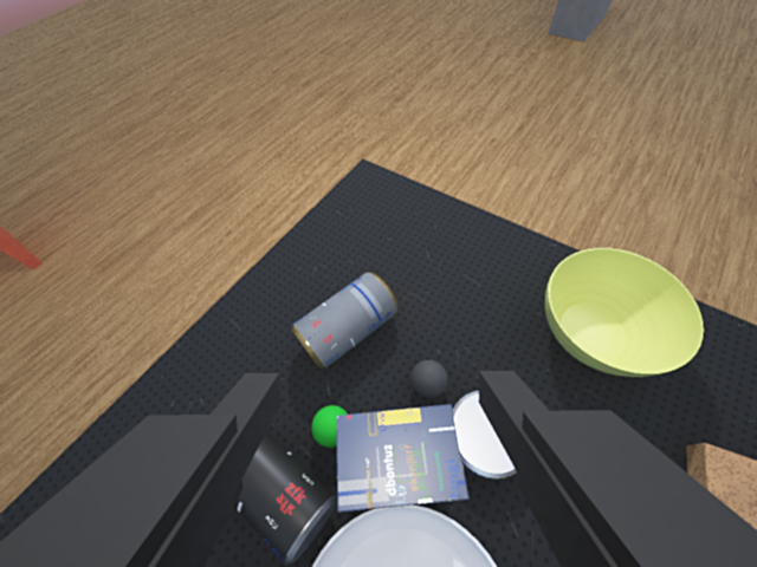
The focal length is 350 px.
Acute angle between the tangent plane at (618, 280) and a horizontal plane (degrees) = 59
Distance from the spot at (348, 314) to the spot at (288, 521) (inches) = 8
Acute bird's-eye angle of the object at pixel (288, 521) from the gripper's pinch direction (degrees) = 38
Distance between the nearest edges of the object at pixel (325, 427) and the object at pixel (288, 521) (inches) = 1
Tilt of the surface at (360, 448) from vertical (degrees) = 90
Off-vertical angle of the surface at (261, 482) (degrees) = 85
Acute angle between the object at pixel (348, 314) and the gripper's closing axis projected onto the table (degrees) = 39
